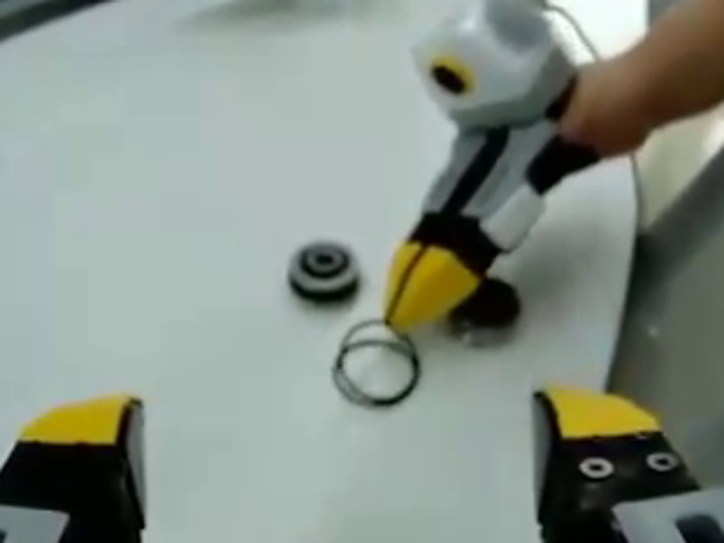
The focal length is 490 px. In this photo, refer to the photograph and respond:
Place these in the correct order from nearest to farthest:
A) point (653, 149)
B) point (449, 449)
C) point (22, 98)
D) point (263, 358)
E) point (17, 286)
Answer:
point (449, 449), point (263, 358), point (17, 286), point (653, 149), point (22, 98)

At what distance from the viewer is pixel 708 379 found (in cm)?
23.3

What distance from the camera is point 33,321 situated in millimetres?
272

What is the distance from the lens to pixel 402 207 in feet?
1.202

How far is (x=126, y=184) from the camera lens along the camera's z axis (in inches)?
15.26

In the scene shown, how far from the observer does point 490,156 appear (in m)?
0.278

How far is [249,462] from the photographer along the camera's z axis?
222mm

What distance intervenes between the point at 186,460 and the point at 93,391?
7.1cm

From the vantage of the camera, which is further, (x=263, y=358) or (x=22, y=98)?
(x=22, y=98)

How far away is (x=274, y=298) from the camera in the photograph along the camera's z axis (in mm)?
301

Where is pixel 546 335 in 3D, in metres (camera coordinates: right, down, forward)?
(0.108, 0.041, 0.278)

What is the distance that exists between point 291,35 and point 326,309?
0.547 meters

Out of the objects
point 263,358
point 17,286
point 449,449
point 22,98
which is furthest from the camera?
point 22,98

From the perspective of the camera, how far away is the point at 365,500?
21.0cm

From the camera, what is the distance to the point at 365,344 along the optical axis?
27.5 cm

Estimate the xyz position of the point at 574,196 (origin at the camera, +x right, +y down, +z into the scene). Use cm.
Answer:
(17.5, -5.5, 37.7)

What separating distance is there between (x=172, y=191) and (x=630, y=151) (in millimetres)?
344

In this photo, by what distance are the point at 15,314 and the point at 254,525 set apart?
215 mm

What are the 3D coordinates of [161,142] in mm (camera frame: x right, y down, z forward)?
(-196, -121, 441)

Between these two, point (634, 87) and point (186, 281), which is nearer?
point (634, 87)

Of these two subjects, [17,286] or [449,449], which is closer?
[449,449]

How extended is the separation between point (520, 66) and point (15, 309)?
0.349 m

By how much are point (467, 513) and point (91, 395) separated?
0.202 metres
